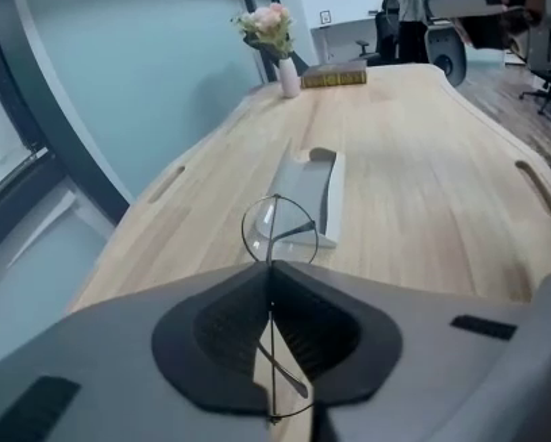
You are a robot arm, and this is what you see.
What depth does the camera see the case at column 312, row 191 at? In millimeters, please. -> roughly 294mm
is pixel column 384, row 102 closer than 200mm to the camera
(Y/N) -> N
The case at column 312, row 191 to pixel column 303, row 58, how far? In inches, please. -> roughly 100.5in
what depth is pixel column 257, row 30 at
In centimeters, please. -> roughly 41.4cm
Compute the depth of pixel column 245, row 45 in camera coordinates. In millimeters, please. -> roughly 1164mm
